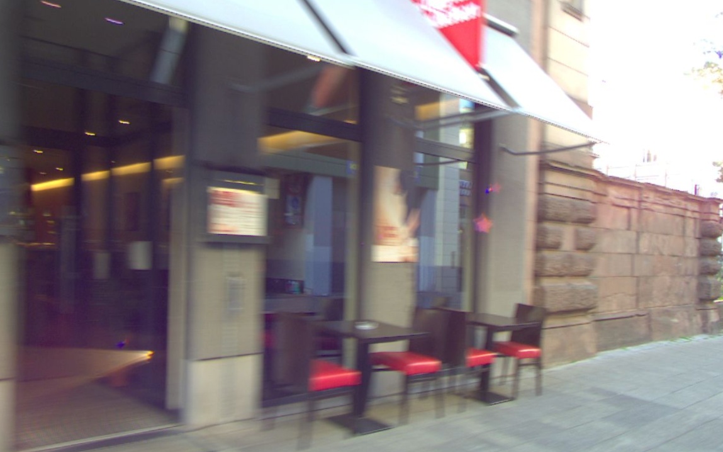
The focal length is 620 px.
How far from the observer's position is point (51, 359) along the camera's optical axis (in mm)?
5948

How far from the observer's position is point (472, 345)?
5.85 meters

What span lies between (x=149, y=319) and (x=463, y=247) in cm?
377

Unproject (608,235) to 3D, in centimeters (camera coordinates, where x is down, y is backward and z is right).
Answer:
(15, -937, 353)

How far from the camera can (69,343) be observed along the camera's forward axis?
5803 mm

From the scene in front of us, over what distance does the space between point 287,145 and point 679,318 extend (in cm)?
716

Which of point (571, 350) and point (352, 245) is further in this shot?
point (571, 350)

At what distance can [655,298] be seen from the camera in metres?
10.6

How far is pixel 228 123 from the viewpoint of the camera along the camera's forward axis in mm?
4541

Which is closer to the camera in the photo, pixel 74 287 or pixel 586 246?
pixel 74 287

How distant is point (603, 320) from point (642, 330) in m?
1.24

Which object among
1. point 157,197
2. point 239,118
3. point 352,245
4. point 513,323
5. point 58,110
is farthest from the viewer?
point 58,110

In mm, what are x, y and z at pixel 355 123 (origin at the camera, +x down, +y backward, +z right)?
(-876, -5607, -67)

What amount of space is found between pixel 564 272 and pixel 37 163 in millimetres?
11831

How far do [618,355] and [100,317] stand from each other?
669cm

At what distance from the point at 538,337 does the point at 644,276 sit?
15.1 feet

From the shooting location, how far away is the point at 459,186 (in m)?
7.62

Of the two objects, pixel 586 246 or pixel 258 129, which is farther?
pixel 586 246

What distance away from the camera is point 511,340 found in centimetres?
628

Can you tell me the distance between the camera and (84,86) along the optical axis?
12.7ft

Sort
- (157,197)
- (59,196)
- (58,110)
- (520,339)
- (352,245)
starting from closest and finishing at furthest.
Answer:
(157,197), (352,245), (520,339), (58,110), (59,196)

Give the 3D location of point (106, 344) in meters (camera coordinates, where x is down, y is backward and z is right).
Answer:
(1.10, -5.78, -2.46)

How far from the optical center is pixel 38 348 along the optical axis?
7028mm
